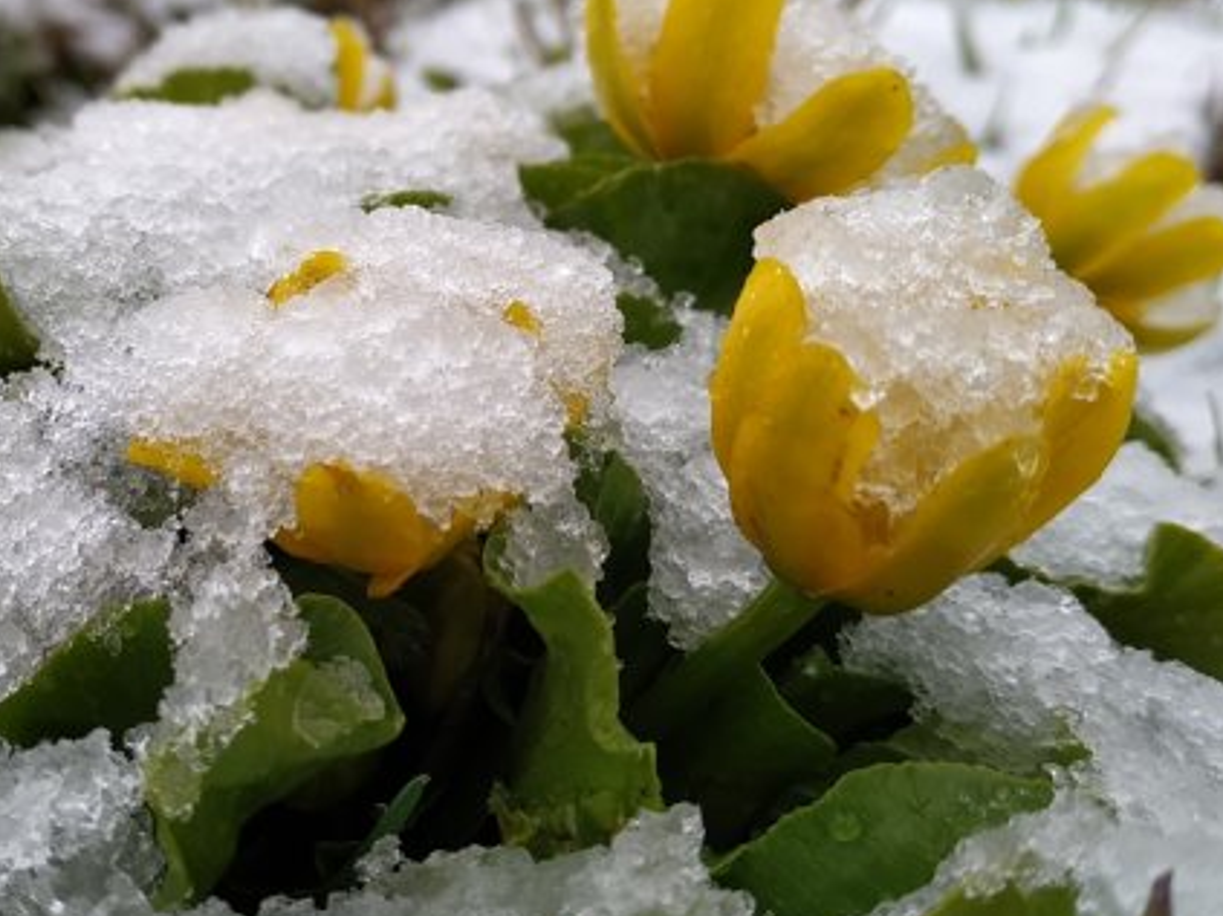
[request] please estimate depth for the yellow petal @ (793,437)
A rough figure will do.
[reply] 110 millimetres
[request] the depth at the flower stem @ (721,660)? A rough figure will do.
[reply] 121 millimetres
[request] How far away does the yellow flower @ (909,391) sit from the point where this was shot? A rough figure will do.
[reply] 110 millimetres
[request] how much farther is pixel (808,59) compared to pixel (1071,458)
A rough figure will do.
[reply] 41 millimetres
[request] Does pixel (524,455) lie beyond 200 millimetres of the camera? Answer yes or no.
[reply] No
